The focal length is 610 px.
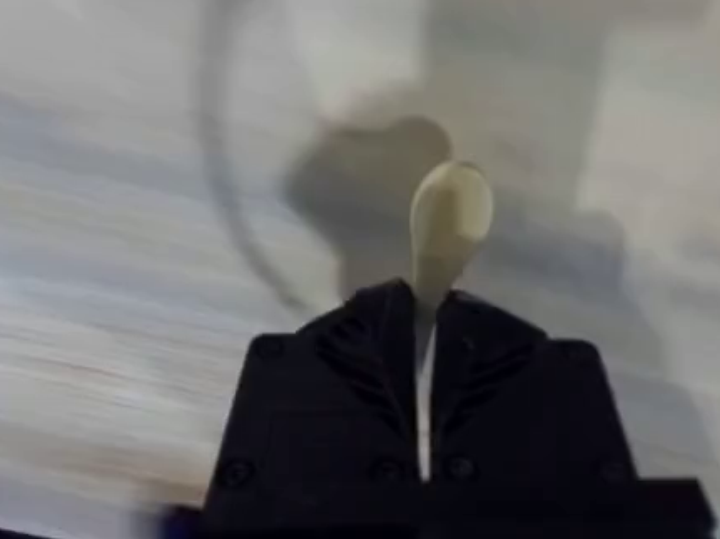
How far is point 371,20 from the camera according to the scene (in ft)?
0.647

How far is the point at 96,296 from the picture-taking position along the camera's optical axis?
0.851 ft

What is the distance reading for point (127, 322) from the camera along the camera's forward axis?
0.866 feet

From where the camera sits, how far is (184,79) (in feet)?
0.699

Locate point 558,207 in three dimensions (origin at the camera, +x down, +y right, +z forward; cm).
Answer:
(-2.3, 7.4, 22.1)

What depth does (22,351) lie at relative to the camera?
0.907 feet

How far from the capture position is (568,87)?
7.90 inches

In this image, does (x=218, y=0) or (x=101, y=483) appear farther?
(x=101, y=483)

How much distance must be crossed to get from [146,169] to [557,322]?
6.66 inches

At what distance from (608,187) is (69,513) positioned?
0.971ft

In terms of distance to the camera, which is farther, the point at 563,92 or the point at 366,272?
the point at 366,272

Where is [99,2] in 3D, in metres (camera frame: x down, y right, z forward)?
(-0.086, -0.083, 0.203)

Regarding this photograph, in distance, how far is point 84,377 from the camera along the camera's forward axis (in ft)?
0.918

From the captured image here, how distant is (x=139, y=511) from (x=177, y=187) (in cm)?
17.4

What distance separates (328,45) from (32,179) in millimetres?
122

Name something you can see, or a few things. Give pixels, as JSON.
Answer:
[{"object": "wooden spoon", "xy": [448, 219]}]

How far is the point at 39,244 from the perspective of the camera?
0.821 ft

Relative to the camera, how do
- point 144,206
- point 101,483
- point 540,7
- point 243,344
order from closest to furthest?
point 540,7 < point 144,206 < point 243,344 < point 101,483
